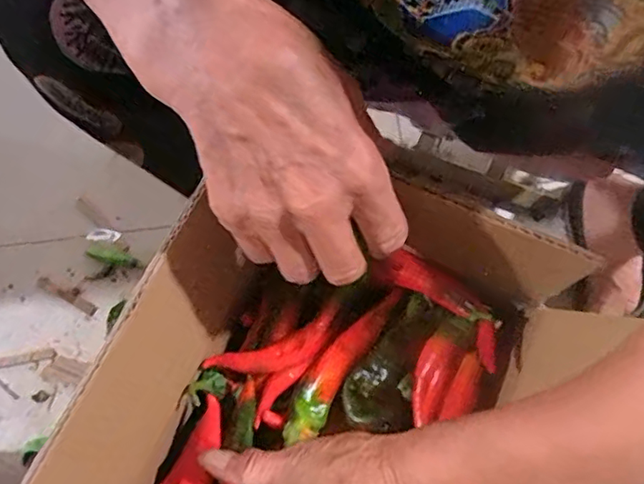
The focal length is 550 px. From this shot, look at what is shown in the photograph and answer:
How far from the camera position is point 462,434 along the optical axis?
258 millimetres

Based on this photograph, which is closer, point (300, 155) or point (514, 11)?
point (300, 155)

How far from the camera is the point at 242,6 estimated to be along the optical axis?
210 millimetres

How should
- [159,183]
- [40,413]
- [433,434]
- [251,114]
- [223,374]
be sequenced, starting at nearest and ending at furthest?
[251,114] < [433,434] < [223,374] < [40,413] < [159,183]

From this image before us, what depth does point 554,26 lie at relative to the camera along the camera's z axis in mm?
329

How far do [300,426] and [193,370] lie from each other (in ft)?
0.24

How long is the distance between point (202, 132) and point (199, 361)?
0.16 meters

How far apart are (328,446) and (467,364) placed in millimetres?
99

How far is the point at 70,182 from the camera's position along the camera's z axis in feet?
2.25

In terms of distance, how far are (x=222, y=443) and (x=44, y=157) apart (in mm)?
514

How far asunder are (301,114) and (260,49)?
29mm

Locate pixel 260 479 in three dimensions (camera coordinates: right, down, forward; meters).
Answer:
(-0.034, 0.132, 0.307)

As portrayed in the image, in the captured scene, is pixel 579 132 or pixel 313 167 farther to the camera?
pixel 579 132

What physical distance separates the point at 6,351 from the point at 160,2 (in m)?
0.54

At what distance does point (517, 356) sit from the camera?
35.5 centimetres

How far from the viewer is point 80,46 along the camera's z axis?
0.964 feet

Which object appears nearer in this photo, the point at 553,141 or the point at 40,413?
the point at 553,141

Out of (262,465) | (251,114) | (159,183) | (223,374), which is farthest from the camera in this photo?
(159,183)

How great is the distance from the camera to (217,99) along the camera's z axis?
0.22m

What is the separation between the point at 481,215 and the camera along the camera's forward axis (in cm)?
27.7

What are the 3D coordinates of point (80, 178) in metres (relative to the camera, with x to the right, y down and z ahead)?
(-0.300, -0.079, 0.689)

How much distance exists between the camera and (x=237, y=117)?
0.22 meters

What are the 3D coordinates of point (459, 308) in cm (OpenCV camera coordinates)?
(8.8, 4.3, 35.3)
